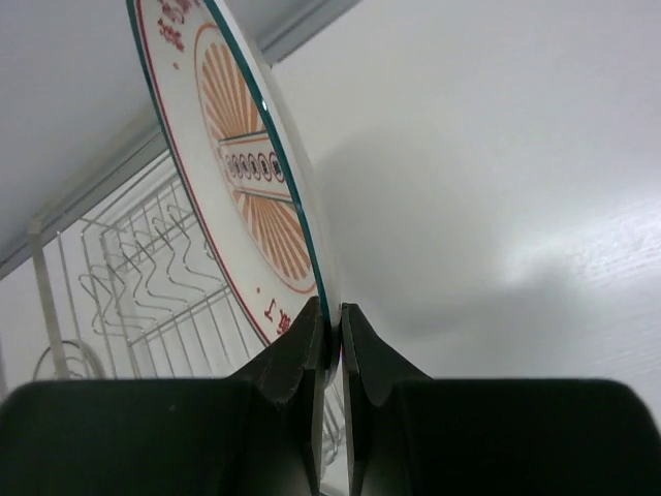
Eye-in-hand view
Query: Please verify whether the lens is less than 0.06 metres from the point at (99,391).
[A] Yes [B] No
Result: A
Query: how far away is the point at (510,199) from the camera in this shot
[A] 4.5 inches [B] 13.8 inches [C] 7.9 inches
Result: B
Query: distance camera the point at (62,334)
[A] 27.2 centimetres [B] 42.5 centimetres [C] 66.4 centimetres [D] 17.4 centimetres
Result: C
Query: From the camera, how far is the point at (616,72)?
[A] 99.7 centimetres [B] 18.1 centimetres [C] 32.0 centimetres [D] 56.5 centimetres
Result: C
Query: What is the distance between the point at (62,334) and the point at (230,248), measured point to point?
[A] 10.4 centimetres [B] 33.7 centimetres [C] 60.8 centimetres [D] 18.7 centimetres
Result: C
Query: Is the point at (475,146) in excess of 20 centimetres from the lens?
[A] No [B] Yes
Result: B
